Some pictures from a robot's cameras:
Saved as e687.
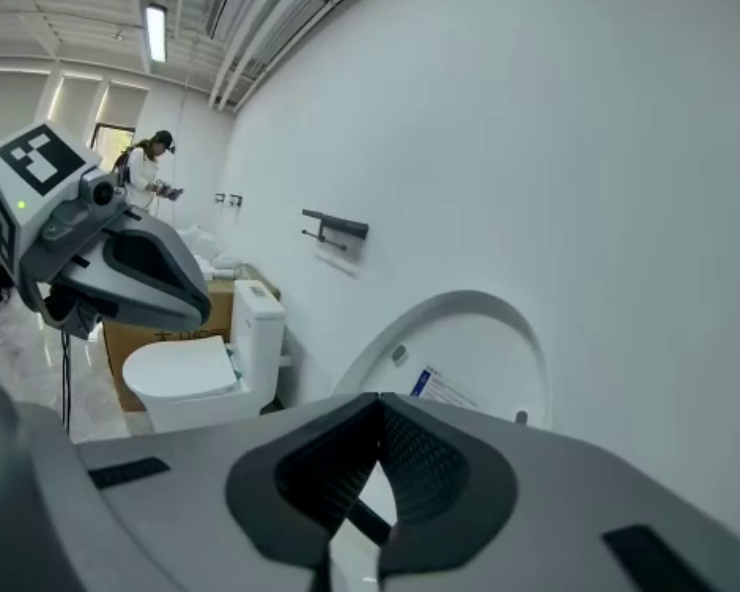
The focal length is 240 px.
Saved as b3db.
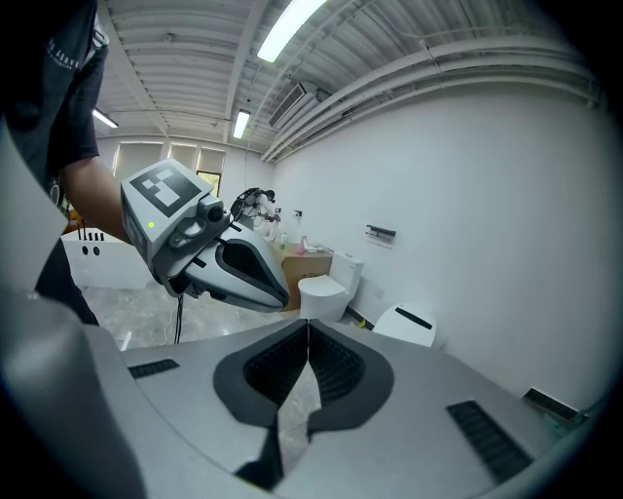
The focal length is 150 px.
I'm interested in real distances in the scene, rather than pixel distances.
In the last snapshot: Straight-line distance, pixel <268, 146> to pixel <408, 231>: 444.4 cm.
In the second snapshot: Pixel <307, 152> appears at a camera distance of 275.7 cm.
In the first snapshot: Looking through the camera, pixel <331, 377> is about 89.5 cm away.
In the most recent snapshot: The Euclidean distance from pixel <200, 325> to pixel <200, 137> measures 461.1 cm.
